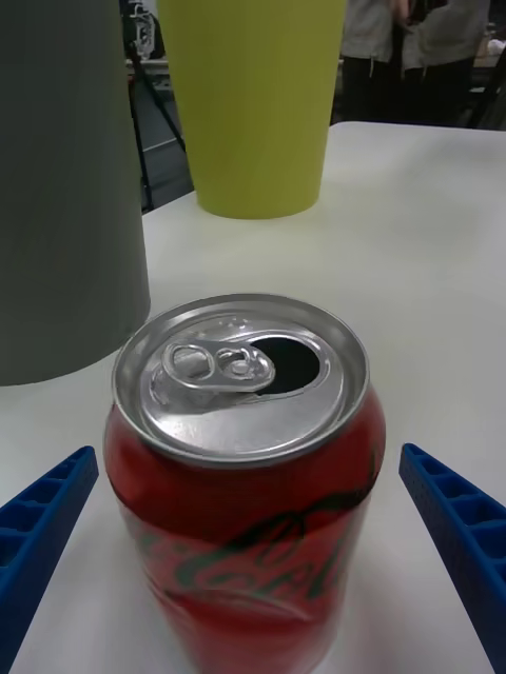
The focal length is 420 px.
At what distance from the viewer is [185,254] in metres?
0.432

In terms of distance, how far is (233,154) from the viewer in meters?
0.451

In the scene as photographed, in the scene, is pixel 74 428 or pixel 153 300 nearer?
pixel 74 428

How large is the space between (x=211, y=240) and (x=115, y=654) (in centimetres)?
37.7

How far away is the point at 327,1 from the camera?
0.376m

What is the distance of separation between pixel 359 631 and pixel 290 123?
441mm

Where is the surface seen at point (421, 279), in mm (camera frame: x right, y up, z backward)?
(155, 55, -378)

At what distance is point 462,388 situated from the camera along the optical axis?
267mm

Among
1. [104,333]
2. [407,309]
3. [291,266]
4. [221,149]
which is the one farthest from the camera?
[221,149]

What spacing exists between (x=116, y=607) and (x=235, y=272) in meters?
0.290

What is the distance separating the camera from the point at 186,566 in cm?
8.8

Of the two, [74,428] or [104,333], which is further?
[104,333]

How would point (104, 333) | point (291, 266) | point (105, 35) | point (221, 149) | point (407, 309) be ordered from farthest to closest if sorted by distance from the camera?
1. point (221, 149)
2. point (291, 266)
3. point (407, 309)
4. point (104, 333)
5. point (105, 35)

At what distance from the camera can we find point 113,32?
223 millimetres

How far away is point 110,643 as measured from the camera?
6.35 inches

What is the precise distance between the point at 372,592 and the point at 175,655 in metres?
0.083

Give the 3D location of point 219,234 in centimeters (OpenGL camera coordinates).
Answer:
(-3.6, 11.9, -46.9)

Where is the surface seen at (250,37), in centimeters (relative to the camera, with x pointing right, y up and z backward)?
(-0.1, 27.3, -37.0)

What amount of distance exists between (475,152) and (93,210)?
71.7 centimetres

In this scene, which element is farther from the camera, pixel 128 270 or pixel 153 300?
pixel 153 300

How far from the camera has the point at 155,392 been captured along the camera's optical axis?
0.298 ft

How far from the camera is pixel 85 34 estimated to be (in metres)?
0.205

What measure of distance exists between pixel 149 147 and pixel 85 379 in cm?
350.7
